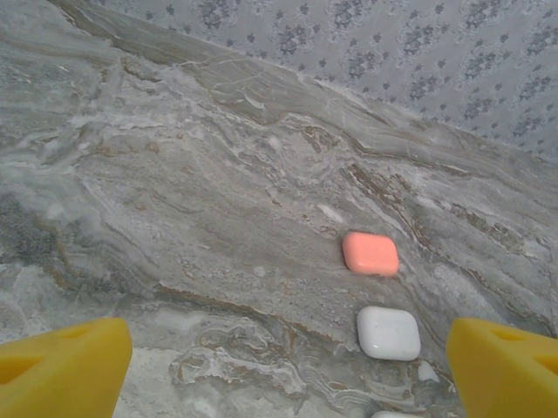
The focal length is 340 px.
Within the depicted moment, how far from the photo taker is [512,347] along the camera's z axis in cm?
7.0

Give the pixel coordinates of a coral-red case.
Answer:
[370,253]

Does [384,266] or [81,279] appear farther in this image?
[384,266]

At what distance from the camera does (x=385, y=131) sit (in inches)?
20.07

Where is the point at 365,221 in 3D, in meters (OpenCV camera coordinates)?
(0.101, 0.014, 0.390)

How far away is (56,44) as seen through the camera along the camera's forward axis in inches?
14.91

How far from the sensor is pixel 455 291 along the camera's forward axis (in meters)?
0.378

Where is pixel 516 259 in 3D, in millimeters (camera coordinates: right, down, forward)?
(316, 67, 447)

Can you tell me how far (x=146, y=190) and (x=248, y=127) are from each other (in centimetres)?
15.2

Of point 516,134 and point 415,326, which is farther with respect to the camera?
point 516,134

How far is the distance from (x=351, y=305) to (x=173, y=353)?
6.51 inches

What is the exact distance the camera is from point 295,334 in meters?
0.288

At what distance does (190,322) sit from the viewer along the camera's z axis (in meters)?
0.264

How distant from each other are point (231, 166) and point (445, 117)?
1.420 feet

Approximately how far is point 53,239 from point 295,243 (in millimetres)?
206

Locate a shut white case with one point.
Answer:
[388, 333]

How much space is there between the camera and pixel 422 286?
36.6cm

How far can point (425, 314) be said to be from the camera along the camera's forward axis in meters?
0.346

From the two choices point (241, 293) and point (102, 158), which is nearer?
point (241, 293)
